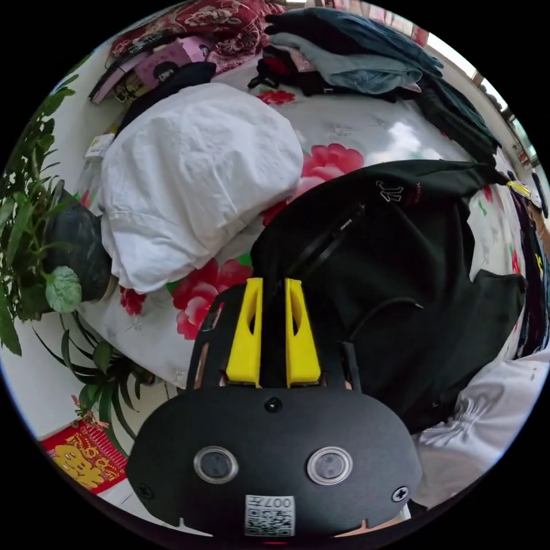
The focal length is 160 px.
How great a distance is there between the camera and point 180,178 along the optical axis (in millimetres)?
131

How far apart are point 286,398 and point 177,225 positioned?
0.19 metres

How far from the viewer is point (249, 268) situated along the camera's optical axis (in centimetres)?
23.9

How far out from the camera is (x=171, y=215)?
0.15 meters

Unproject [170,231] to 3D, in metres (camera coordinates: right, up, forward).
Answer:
(-0.123, 0.054, 0.155)

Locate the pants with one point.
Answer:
[401,286]

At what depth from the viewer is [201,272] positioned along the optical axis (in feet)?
0.81

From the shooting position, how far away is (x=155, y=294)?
0.827 ft

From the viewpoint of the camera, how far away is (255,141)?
13.7 centimetres

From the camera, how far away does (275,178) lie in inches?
6.44

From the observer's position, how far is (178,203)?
147 millimetres

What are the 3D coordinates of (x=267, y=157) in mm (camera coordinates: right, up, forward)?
(-12, 135, 149)
